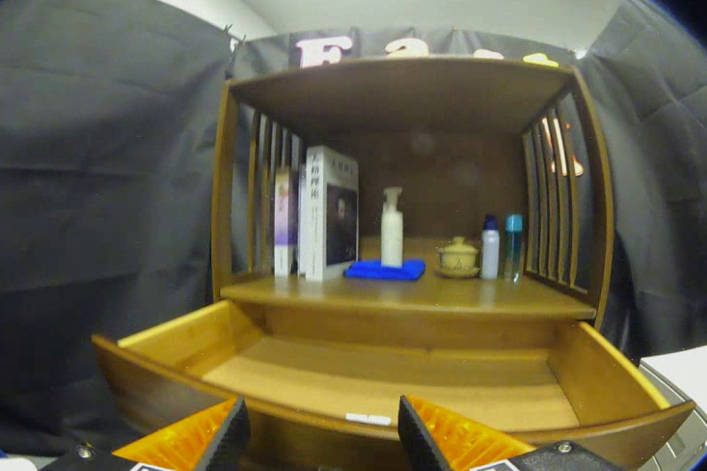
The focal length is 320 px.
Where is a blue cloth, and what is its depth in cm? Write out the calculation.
Position in the image: (366, 268)
Edges: (347, 269), (424, 269)
Size in pixels = 424 − 347 = 77 px
Physical size ≈ 14.3 cm
Depth = focal length × physical size ÷ size in pixels = 320 × 14.3 ÷ 77 = 59.4 cm
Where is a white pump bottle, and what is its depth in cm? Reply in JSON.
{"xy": [392, 218], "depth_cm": 59.1}
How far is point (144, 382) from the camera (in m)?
0.223
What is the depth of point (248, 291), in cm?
43.8
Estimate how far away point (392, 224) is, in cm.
59.1
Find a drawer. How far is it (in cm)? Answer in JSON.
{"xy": [532, 374], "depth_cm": 34.4}
